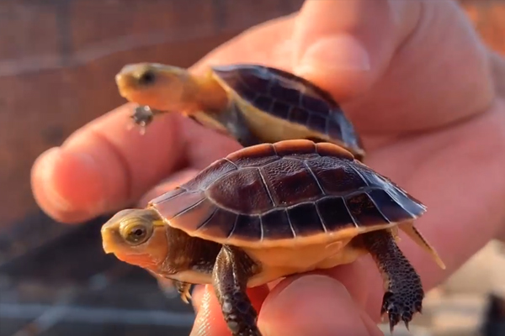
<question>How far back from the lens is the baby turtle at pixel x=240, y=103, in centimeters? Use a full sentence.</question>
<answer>Seen from the camera, the baby turtle at pixel x=240, y=103 lies at a depth of 18.0 cm.</answer>
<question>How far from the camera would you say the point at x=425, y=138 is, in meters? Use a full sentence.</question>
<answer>The estimated depth of the point at x=425, y=138 from the camera is 0.214 m.</answer>
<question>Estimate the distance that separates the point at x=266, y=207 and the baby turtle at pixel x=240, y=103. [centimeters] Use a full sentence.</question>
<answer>The 3D distance between the point at x=266, y=207 and the baby turtle at pixel x=240, y=103 comes to 4.5 cm.</answer>
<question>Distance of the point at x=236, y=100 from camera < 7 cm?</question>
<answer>No.</answer>
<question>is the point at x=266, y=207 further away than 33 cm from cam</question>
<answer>No.</answer>
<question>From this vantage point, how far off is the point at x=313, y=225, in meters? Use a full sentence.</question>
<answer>From where the picture was taken, the point at x=313, y=225 is about 0.138 m away.</answer>
